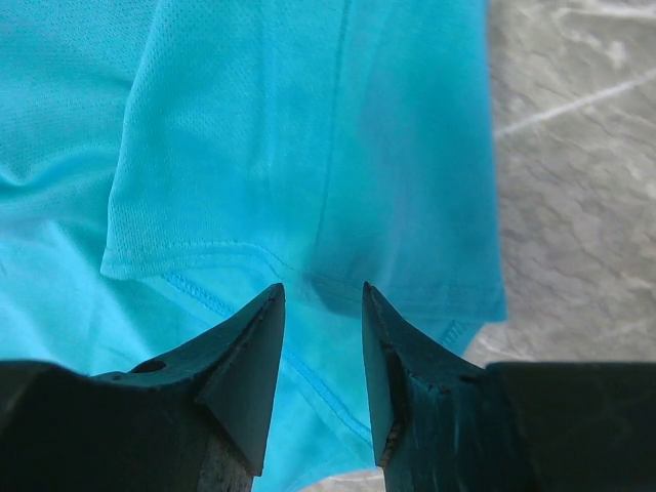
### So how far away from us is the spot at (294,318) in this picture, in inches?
8.1 in.

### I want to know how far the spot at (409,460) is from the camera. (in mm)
Depth: 68 mm.

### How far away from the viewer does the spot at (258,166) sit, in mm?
About 156 mm.

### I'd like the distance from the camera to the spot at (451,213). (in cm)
It's about 16.4 cm away.

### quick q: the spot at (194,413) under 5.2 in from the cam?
Yes

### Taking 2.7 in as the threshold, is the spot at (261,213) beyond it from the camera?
Yes

